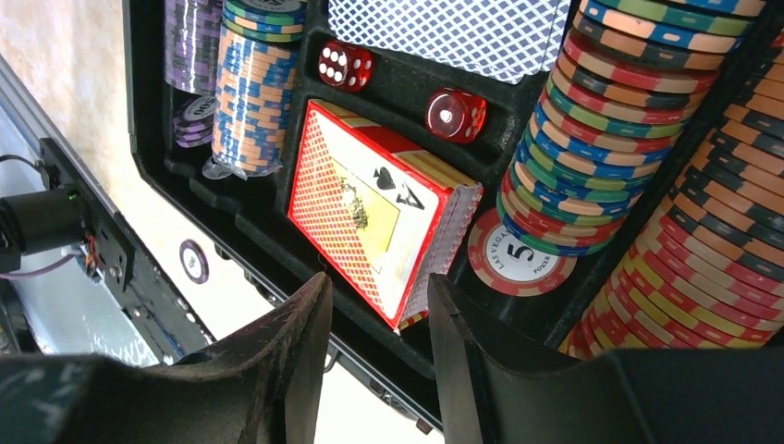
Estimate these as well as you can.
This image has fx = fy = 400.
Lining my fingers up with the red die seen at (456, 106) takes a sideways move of 2.8 centimeters right.
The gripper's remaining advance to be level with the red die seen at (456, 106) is 4.7 centimeters.
